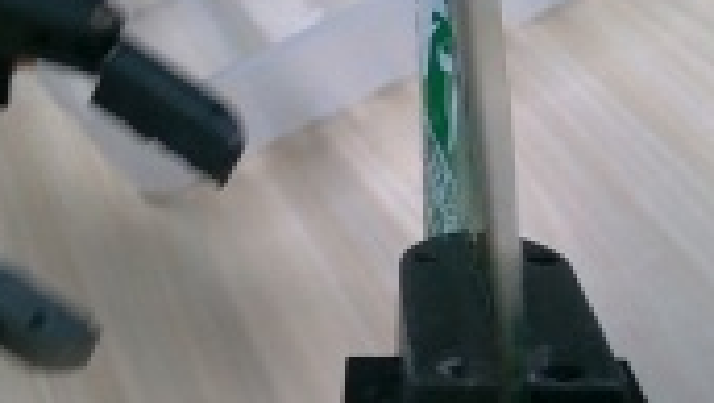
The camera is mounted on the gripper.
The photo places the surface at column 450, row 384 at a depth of 7.6 centimeters.
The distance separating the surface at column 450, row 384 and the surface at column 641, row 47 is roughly 31.6 centimeters.
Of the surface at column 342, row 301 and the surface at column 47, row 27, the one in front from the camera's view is the surface at column 47, row 27.
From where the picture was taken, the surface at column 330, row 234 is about 33.1 centimeters away.
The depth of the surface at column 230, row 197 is 35.3 centimeters.
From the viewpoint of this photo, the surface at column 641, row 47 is 36.3 centimeters away.
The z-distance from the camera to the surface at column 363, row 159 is 35.2 centimeters.
